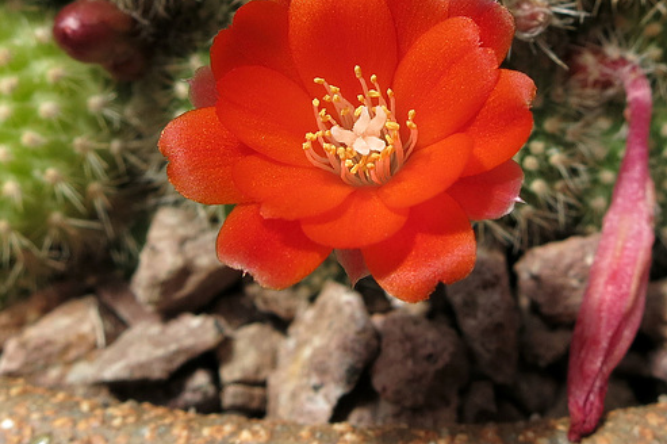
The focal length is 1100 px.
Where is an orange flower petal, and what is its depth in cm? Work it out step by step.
Location: (444, 79)
Endpoints: (418, 145), (470, 19)
Size in the image = √((470 − 418)² + (145 − 19)²) = 136 px
True size ≈ 1.3 cm
Distance = focal length × true size ÷ size in the image = 1100 × 1.3 ÷ 136 = 10.5 cm
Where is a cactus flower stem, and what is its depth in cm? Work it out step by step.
Location: (614, 261)
Endpoints: (585, 435), (639, 67)
Size in the image = √((639 − 585)² + (435 − 67)²) = 372 px
True size ≈ 4.3 cm
Distance = focal length × true size ÷ size in the image = 1100 × 4.3 ÷ 372 = 12.7 cm
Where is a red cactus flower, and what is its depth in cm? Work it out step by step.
Location: (355, 123)
Endpoints: (195, 199), (509, 45)
Size in the image = √((509 − 195)² + (199 − 45)²) = 350 px
True size ≈ 3.5 cm
Distance = focal length × true size ÷ size in the image = 1100 × 3.5 ÷ 350 = 11.0 cm
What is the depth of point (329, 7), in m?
0.110
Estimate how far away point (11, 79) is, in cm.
14.1
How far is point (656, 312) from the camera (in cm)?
14.6
